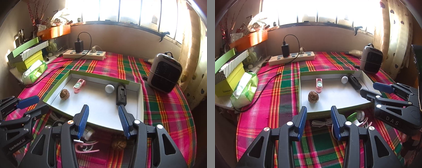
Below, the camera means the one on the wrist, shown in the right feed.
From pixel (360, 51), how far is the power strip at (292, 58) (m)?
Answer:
Approx. 0.45 m.
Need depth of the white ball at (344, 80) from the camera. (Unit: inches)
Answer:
Approx. 10 in.
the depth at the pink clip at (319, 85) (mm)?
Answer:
Approx. 224 mm.
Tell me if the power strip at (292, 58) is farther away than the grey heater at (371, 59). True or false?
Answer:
True.
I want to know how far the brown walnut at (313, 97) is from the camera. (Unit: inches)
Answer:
Approx. 7 in.
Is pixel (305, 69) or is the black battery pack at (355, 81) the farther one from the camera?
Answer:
Pixel (305, 69).
